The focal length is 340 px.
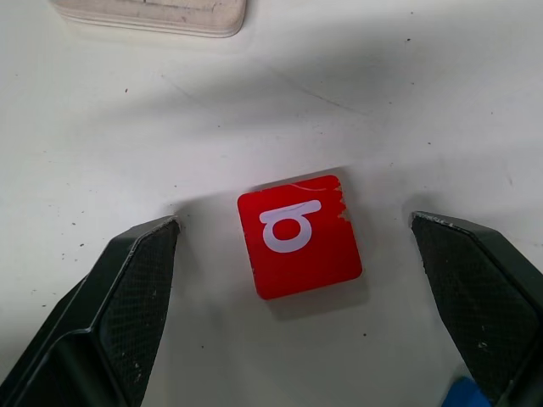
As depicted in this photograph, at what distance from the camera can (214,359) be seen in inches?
4.18

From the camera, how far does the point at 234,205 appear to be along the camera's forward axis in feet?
0.38

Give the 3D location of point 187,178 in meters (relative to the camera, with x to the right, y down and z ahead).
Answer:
(-0.028, -0.009, 0.117)

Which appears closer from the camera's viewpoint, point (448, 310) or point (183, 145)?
point (448, 310)

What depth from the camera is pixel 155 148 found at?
0.12m

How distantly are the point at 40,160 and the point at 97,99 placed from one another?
1.15 inches

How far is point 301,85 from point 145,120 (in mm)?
58

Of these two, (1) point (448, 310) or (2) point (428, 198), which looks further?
(2) point (428, 198)

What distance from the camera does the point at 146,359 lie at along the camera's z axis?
2.90 inches

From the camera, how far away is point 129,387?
6.6 centimetres

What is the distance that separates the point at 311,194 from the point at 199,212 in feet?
0.13

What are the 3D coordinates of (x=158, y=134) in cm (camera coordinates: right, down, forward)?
(-3.9, -2.5, 11.9)

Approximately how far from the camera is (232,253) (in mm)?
114

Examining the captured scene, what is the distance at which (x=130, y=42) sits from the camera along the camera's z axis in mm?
121

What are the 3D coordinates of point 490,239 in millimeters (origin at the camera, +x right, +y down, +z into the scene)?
(49, 8, 73)

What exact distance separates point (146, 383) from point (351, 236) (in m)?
0.07

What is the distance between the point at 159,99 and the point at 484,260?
4.34 inches

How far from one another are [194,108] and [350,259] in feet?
0.25

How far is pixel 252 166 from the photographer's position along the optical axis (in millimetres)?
120

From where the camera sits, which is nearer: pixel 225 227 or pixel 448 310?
pixel 448 310

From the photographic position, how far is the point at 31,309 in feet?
0.36
